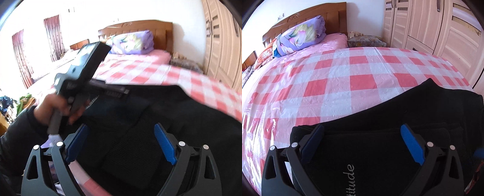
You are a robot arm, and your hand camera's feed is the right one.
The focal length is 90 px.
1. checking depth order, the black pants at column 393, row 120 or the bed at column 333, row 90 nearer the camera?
the black pants
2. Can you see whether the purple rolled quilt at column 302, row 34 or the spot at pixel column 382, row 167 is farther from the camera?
the purple rolled quilt at column 302, row 34
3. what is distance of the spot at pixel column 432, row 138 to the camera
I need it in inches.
roughly 3.6 in
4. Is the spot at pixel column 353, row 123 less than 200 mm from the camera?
yep
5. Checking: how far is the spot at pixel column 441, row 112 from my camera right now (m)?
roughly 0.132 m
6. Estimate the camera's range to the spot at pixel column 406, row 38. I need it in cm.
roughly 79.5 cm
